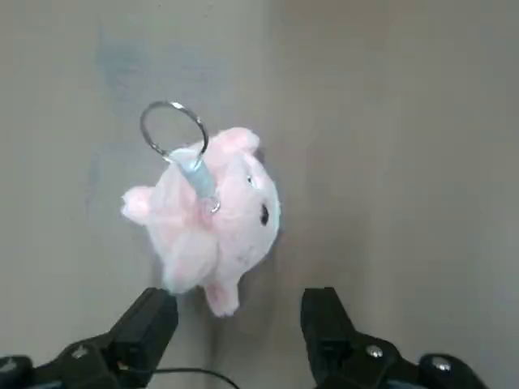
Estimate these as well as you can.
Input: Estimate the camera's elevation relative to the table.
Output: It's 21.8 cm up.
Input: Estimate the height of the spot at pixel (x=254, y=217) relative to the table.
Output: It's 6.6 cm up.
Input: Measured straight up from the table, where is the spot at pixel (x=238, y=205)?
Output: It's 7.2 cm up.
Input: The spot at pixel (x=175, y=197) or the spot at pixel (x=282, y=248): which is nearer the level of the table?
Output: It's the spot at pixel (x=282, y=248).
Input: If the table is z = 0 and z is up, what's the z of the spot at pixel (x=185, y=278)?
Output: It's 8.8 cm up.
